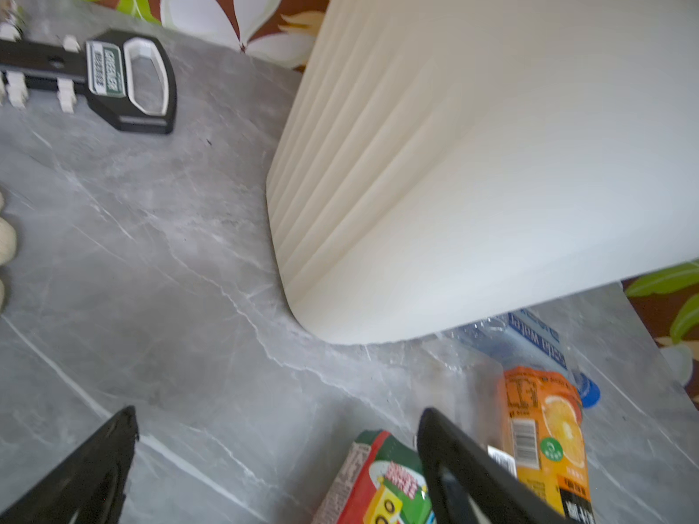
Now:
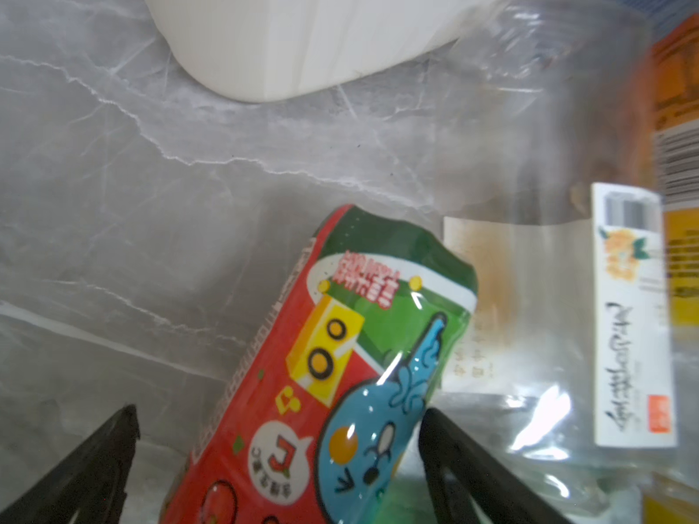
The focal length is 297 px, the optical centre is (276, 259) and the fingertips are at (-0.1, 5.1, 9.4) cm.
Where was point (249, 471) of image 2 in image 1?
out of view
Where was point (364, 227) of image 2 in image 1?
[398, 449]
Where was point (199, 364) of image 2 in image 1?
[268, 514]
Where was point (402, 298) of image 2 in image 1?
[418, 495]
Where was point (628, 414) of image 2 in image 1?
out of view
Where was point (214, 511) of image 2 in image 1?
out of view
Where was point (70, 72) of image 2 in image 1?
[224, 290]
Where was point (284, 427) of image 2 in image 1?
out of view
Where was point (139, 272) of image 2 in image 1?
[241, 432]
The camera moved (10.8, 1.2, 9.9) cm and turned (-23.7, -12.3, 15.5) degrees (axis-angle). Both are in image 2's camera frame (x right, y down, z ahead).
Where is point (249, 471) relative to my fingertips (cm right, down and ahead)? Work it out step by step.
In image 1: out of view, so can't triangulate
Depth ≈ 8.1 cm
Right of the camera ≈ -0.7 cm
Down from the camera ≈ 5.4 cm
Offset = (right, down, depth) - fingertips = (-0.7, 5.4, 8.1) - (-0.1, 5.1, 9.4) = (-0.6, 0.3, -1.3) cm
If I closed now, would that point be between the fingertips? yes
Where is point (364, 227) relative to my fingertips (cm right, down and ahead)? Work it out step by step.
In image 1: (398, 449)
Lens distortion: small
Without the rotation = (398, 449) rotated by (23.7, 12.3, -15.5) degrees = (488, 274)
Shift in x = 488 - 364 = 124 px
Pixels from centre = 488 - 276 = 212 px
Depth = (focal length × move right - pixels from centre × move ahead) / shift = (297 × 10.8 - 212 × 9.9) / 124 = (3207.6 - 2098.8) / 124 = 1108.8 / 124 = 8.9 cm
Right of the camera = (x - centre x) × depth / focal length = (364 - 276) × 8.9 / 297 = 2.6 cm
Down from the camera = (y - centre y) × depth / focal length = (227 - 259) × 8.9 / 297 = -1.0 cm
Offset = (right, down, depth) - fingertips = (2.6, -1.0, 8.9) - (-0.1, 5.1, 9.4) = (2.7, -6.1, -0.5) cm
If I closed now, would that point be between the fingertips? no
